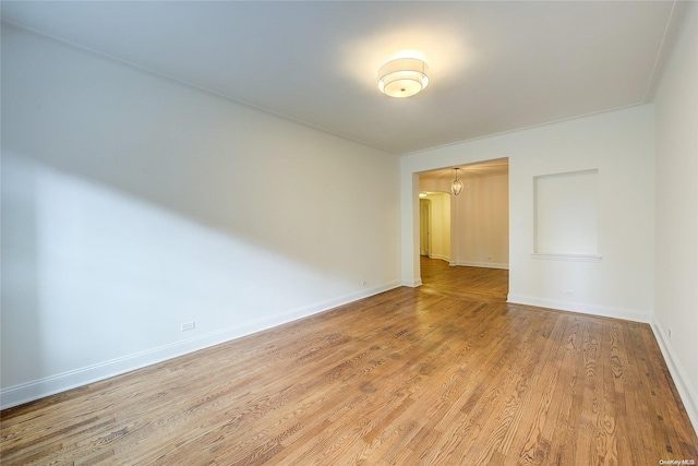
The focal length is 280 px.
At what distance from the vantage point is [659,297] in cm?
315

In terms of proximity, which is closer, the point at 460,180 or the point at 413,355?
the point at 413,355

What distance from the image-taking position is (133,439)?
179 cm

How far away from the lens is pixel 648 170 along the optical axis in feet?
11.5

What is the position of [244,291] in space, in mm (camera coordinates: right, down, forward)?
(-1252, 708, 3402)

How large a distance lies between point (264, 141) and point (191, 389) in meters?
2.79

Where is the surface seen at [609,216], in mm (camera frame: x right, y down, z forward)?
(3466, -218, 3773)

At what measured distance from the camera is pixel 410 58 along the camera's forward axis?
247cm

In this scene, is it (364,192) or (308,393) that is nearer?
(308,393)

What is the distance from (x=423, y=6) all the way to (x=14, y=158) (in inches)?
125

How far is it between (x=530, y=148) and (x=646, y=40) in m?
2.10

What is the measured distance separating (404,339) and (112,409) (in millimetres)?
2614

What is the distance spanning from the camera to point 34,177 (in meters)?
2.19

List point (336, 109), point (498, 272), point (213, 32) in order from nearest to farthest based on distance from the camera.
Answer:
point (213, 32) < point (336, 109) < point (498, 272)

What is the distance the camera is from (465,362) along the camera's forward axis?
8.68 ft

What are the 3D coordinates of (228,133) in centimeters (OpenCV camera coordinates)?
(-140, -115, 329)

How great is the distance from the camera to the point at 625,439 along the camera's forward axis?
168 centimetres

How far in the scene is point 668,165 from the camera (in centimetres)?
275

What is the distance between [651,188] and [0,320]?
21.5 feet

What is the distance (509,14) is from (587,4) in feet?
1.61

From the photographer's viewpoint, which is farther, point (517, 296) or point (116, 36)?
point (517, 296)

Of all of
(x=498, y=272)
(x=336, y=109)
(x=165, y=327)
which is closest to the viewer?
(x=165, y=327)

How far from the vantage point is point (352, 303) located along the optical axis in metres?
4.72
